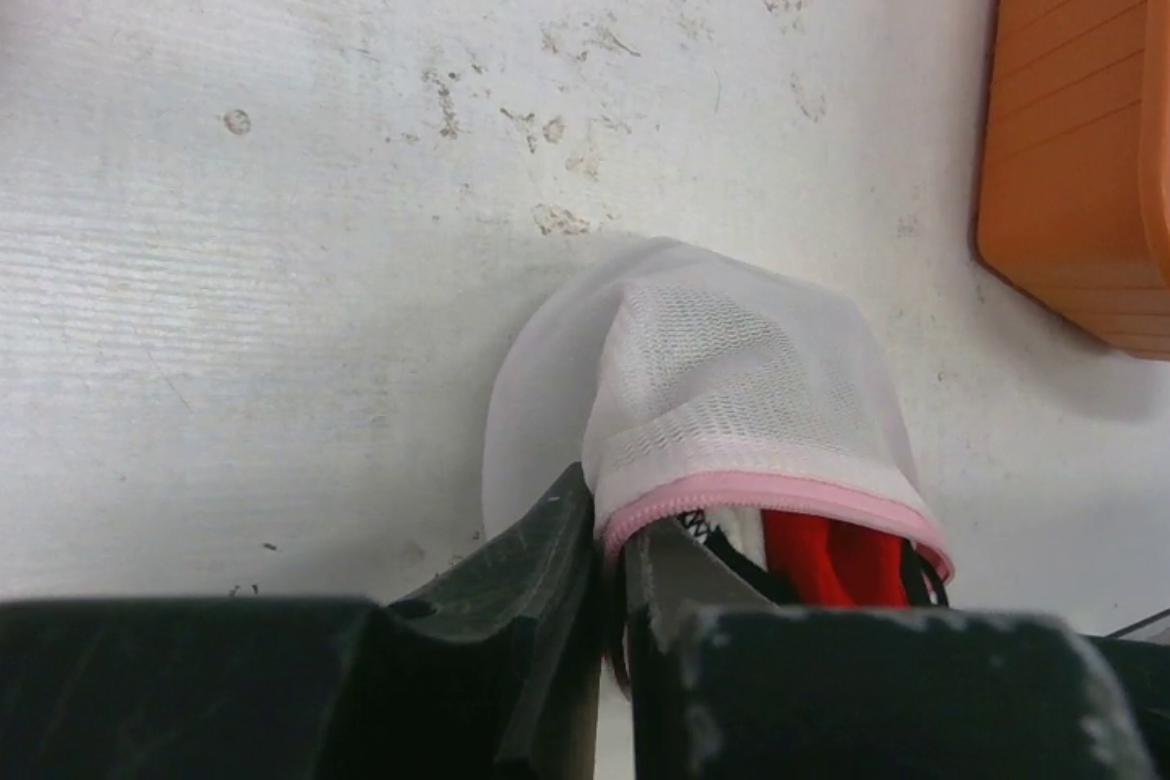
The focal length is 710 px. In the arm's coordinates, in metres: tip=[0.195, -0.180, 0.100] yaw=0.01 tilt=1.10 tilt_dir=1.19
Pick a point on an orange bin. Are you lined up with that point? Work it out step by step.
Orange bin: at (1152, 202)
Where the gripper would land if lowered straight down: (610, 478)
Offset right in the picture ≈ 0.259 m
Offset up in the picture ≈ 0.112 m
Picture right, in the arm's axes = (cos(yaw), sin(yaw)) = (cos(0.01), sin(0.01)) = (1.000, 0.010)
Picture up, in the arm's axes = (-sin(yaw), cos(yaw)) = (-0.010, 1.000)
Move = offset right * picture right + offset up * picture up = 0.259 * (1.000, 0.010) + 0.112 * (-0.010, 1.000) = (0.258, 0.115) m
Target = tip + move = (0.195, -0.180) + (0.258, 0.115) = (0.453, -0.065) m
Length of the move = sqrt(0.258^2 + 0.115^2) = 0.282 m
Lined up (within 0.02 m)? 0.282 >= 0.02, so no
